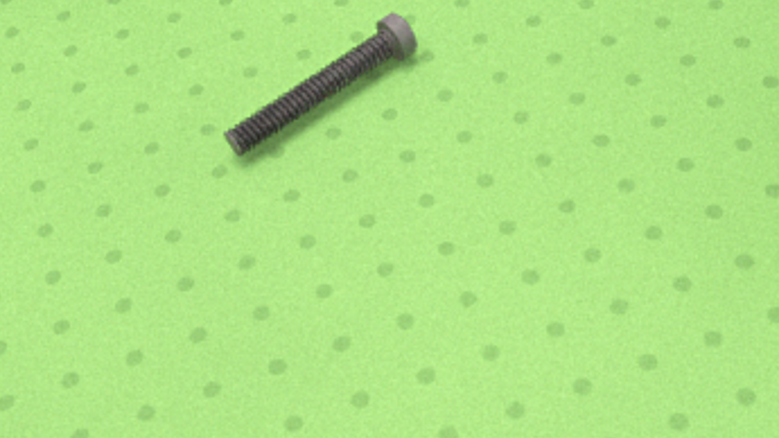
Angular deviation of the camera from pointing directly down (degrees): 37°
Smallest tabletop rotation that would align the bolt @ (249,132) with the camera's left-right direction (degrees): 37°
